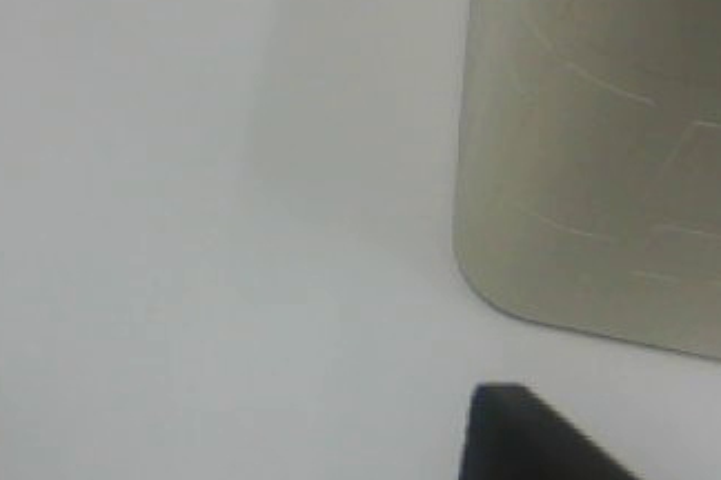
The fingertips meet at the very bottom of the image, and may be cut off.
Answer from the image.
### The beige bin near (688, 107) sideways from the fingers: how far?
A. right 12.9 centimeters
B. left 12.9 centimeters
A

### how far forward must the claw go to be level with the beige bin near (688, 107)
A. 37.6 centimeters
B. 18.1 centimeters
B

